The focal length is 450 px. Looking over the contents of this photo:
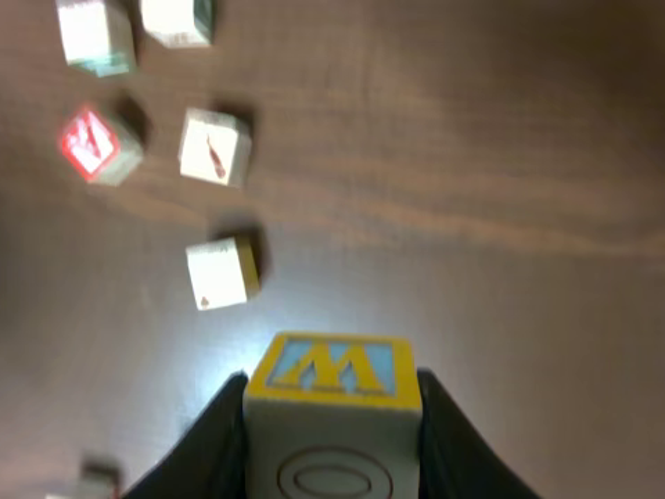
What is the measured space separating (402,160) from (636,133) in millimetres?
131

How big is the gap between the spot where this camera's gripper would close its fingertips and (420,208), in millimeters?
194

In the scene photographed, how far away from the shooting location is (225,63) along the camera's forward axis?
0.278 metres

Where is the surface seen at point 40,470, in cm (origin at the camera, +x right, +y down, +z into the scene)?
(-21.0, 15.9, 31.6)

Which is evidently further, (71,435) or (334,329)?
(71,435)

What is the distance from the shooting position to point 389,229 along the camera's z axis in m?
0.274

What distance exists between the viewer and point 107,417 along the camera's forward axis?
0.307 meters

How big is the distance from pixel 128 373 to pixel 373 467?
270mm

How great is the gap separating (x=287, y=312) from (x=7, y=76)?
0.807 feet

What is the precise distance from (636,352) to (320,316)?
0.614ft

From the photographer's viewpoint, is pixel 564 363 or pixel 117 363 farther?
pixel 117 363

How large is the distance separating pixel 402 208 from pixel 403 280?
4.4cm

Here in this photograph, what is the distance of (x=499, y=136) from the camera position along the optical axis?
263 mm

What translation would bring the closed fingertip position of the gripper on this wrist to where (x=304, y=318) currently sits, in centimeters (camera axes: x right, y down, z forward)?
(-1.6, 0.9, 19.0)

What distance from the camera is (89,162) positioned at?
26.2cm

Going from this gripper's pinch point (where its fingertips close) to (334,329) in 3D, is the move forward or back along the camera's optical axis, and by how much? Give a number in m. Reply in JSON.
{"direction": "forward", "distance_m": 0.188}

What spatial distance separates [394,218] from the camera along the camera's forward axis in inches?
10.77

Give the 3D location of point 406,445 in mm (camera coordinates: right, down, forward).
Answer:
(13, 34, 78)

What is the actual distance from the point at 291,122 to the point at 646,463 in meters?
0.295

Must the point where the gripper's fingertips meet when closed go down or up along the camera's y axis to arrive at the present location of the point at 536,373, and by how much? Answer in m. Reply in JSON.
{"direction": "down", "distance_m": 0.040}

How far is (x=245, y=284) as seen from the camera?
0.261 meters

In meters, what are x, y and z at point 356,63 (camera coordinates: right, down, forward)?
(0.014, -0.112, 0.269)

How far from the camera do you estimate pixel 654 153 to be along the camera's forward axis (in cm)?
25.4

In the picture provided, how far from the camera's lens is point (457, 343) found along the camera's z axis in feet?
0.903
